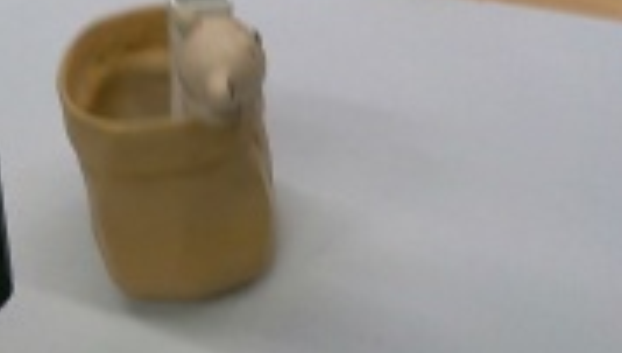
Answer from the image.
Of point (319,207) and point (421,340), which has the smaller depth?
Point (421,340) is closest.
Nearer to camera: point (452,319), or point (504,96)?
Looks like point (452,319).
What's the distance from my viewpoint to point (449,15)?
Depth: 16.2 inches.
